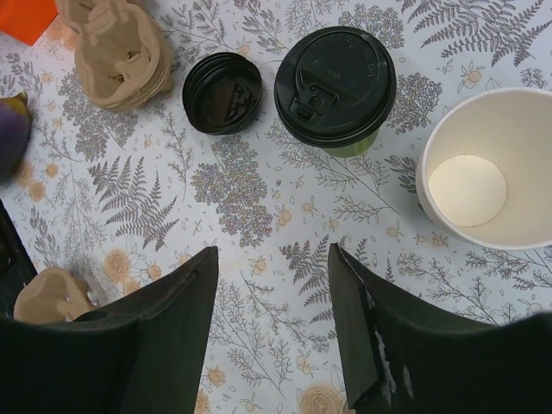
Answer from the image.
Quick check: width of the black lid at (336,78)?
It measures about 84 mm.
